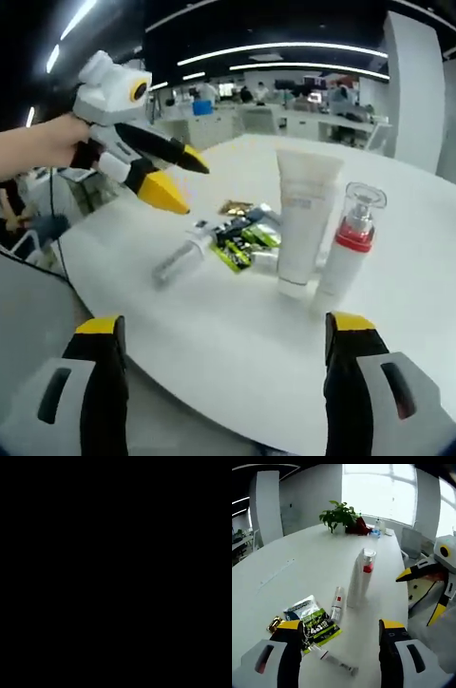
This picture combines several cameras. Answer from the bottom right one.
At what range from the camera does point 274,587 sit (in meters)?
0.334

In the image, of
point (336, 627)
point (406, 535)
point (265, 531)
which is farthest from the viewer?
point (265, 531)

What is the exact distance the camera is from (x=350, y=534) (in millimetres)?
929

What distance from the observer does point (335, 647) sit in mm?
200

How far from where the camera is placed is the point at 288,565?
466mm

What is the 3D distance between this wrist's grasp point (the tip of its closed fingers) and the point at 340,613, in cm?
16.7

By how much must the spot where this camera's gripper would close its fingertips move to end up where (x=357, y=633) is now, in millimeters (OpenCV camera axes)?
(47, 105, 107)

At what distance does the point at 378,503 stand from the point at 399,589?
224.2 centimetres

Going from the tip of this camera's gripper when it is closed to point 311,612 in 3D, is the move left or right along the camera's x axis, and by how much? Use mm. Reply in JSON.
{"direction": "left", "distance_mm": 88}

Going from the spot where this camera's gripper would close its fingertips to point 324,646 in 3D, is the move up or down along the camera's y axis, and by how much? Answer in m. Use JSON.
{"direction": "down", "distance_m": 0.126}

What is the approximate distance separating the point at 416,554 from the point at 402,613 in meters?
1.527

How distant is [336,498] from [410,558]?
2.170m

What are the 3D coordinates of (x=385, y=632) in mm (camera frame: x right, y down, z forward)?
(41, 54, 78)

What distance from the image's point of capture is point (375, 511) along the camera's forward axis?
1866 mm

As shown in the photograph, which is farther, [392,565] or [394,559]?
[394,559]

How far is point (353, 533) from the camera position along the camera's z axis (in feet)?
3.205

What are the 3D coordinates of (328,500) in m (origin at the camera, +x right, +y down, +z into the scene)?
(-0.372, -1.965, 1.988)

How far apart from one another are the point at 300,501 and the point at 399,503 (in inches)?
106.11

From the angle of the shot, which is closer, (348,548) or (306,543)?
(348,548)

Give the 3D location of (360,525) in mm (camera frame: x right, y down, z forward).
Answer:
(180, -511, 912)

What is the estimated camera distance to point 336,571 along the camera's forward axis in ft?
1.451

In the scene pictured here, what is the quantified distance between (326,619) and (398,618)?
22.9cm

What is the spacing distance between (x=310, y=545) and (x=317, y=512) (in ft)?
7.453

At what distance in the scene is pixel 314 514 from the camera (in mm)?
2336

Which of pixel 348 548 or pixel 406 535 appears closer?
pixel 348 548

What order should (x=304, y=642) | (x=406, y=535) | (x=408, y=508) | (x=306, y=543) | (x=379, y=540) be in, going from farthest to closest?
1. (x=408, y=508)
2. (x=406, y=535)
3. (x=379, y=540)
4. (x=306, y=543)
5. (x=304, y=642)

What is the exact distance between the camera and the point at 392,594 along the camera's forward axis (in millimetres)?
347
